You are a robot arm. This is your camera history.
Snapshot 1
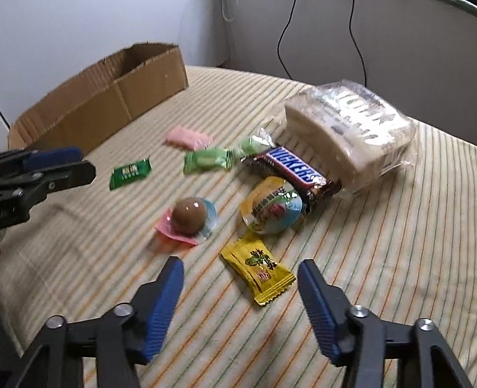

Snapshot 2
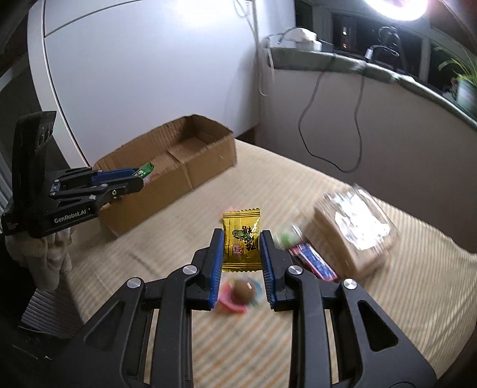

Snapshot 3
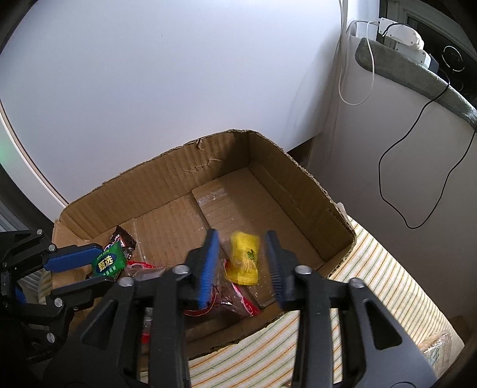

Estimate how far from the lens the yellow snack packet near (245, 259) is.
14.3 cm

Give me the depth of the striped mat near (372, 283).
13.2 cm

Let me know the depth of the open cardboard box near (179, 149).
18.1 cm

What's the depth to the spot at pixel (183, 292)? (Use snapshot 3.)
6.5 cm

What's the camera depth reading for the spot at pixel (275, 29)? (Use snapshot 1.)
50.6 cm

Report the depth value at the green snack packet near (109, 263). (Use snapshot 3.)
9.7 cm

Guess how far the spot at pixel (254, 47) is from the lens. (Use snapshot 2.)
50.2 cm

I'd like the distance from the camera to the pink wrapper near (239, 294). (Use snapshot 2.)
16.5 cm

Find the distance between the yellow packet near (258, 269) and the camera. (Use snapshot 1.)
13.8 cm

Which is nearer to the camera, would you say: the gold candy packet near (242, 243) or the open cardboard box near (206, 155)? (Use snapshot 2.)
The gold candy packet

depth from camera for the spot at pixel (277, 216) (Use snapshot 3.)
18.9 cm

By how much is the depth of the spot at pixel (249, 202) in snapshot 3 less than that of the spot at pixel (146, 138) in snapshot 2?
14.3 cm

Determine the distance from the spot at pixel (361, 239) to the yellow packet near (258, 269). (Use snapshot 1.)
7.4 cm

